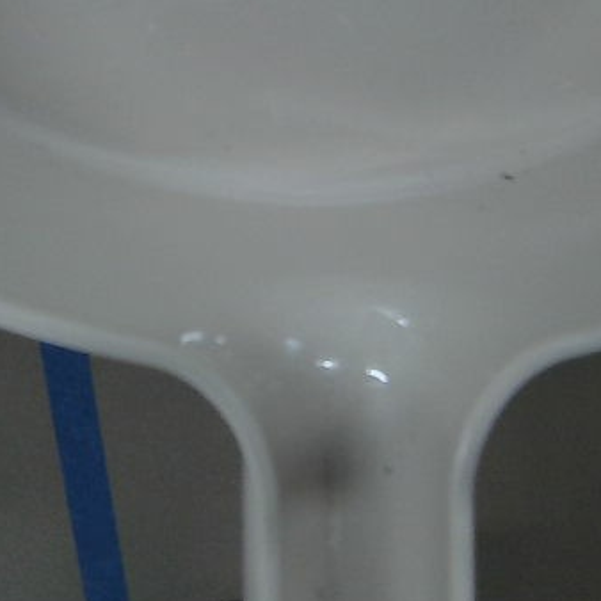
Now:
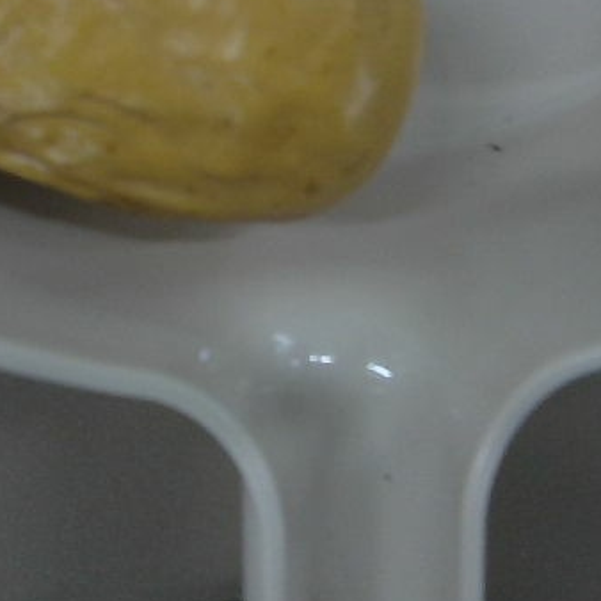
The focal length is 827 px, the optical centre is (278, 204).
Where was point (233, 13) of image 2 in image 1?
out of view
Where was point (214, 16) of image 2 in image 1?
out of view
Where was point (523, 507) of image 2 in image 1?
out of view
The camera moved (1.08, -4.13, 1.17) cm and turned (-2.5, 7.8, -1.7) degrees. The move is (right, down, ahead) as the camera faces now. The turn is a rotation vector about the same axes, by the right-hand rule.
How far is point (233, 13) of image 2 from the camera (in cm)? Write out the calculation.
In image 1: out of view, so can't triangulate
Depth ≈ 9.3 cm
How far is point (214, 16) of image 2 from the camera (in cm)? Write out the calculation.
In image 1: out of view, so can't triangulate
Depth ≈ 9.2 cm
